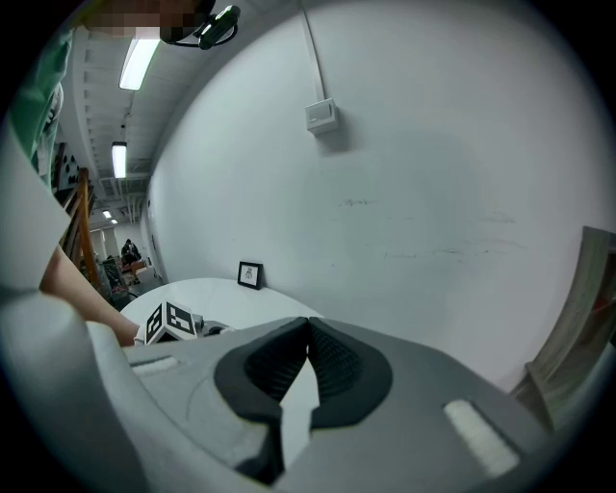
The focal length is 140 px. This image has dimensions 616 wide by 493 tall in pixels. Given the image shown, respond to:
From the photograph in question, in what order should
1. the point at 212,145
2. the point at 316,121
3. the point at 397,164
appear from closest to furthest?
the point at 397,164, the point at 316,121, the point at 212,145

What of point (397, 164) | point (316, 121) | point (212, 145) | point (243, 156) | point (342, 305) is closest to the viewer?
point (397, 164)

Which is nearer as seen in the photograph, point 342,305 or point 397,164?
point 397,164

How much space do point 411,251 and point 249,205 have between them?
606 millimetres

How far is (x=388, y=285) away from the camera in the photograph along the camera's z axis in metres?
0.39

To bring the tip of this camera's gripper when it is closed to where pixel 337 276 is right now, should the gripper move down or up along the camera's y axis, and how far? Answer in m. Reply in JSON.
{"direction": "down", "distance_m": 0.049}

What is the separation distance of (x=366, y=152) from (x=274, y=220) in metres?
0.38

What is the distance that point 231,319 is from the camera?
429 mm

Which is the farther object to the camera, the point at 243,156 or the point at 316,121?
the point at 243,156

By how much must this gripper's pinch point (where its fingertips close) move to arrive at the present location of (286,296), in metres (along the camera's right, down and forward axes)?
(-0.082, 0.144, 0.437)

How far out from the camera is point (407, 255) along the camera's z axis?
349mm

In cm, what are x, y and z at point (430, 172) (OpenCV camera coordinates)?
(30.7, -18.3, 28.0)

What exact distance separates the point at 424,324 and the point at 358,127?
0.62m

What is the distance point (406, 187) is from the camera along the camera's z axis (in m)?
0.32

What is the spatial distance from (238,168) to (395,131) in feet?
2.02

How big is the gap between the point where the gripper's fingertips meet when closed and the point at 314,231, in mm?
372

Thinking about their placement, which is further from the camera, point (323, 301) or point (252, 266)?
point (252, 266)

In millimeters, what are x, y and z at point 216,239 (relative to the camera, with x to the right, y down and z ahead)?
(-542, -36, 762)

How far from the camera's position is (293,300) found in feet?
1.68

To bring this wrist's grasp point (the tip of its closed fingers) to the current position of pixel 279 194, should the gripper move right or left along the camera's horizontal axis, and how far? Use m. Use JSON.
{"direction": "left", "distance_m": 0.099}

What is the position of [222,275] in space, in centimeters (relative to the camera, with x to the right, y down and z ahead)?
(-53.1, 18.8, 80.7)

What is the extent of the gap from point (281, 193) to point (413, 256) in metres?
0.46

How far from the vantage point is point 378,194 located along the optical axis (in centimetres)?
35.5

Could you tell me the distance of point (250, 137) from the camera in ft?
1.66

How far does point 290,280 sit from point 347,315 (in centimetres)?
24.9

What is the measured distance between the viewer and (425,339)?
13.74 inches

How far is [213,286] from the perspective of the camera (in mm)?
664
